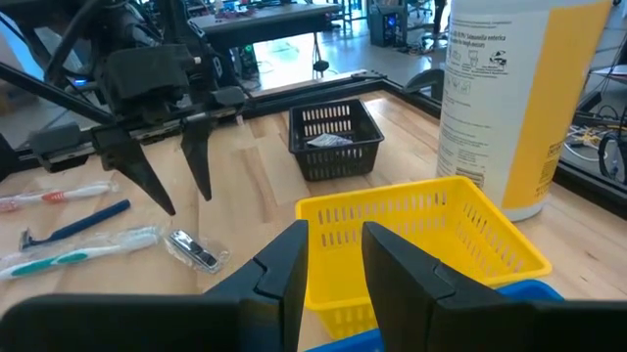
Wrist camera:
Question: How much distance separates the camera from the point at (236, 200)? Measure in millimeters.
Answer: 395 millimeters.

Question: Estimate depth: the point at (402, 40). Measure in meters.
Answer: 4.122 meters.

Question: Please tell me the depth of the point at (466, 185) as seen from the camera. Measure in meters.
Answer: 0.272 meters.

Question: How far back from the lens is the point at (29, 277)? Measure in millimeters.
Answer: 325 millimeters.

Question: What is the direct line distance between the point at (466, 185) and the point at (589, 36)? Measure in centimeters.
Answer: 13.2 centimeters.

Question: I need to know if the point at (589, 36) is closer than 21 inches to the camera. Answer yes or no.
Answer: Yes.

